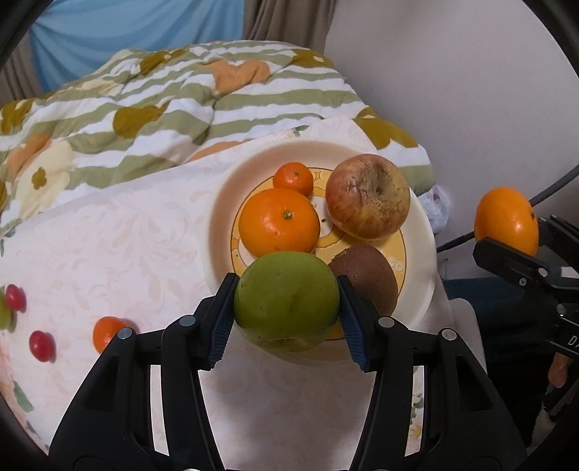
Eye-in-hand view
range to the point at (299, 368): 0.146 metres
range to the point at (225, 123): 0.521 metres
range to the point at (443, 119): 0.521 metres
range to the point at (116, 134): 0.421 metres
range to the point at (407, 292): 0.169 metres
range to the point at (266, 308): 0.083 metres
